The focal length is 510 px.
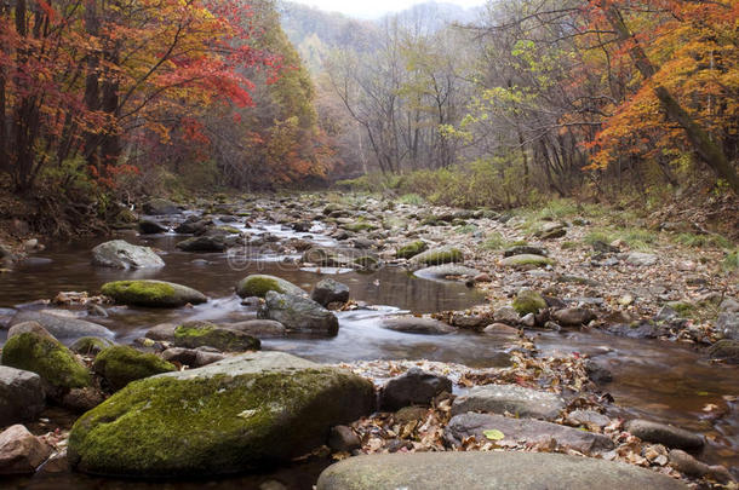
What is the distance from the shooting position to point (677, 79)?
904cm

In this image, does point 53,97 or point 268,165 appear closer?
point 53,97

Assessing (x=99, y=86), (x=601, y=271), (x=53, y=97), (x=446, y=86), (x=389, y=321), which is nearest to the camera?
(x=389, y=321)

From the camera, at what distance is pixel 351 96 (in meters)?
34.3

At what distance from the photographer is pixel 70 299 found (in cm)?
629

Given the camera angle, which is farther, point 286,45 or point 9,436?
point 286,45

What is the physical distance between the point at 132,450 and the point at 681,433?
3.18 m

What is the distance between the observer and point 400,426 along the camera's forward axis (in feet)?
11.0

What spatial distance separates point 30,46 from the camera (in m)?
9.68

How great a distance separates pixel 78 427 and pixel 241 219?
15930 mm

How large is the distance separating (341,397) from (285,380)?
0.40 m

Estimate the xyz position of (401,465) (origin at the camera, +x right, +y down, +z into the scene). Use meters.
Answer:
(0.15, 1.05, 2.42)

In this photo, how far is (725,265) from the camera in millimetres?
7613

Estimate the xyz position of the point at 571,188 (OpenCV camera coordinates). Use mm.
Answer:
(7075, -1997, 17828)

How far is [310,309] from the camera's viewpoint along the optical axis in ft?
18.6

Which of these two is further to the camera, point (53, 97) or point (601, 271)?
point (53, 97)

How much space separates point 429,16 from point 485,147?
16.5 meters

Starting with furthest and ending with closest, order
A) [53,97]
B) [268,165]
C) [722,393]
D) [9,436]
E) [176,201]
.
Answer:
[268,165] → [176,201] → [53,97] → [722,393] → [9,436]

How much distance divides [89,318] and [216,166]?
26.3 metres

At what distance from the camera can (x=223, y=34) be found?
12.2 metres

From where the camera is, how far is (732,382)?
4188 millimetres

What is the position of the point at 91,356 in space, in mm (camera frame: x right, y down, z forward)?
(-2265, 908, 4141)

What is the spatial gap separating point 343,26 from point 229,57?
239ft
